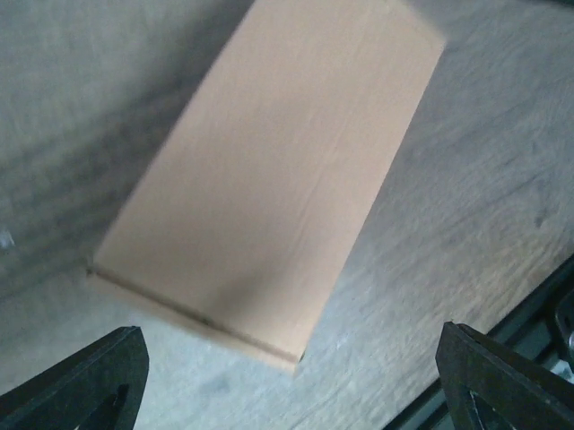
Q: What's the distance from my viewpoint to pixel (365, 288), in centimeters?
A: 21.9 cm
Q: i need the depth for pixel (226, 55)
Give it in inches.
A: 5.5 in
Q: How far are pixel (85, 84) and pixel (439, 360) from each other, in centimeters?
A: 18.7 cm
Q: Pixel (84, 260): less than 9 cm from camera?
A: no
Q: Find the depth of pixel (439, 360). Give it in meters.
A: 0.092 m
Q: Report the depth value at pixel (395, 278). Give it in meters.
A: 0.228 m
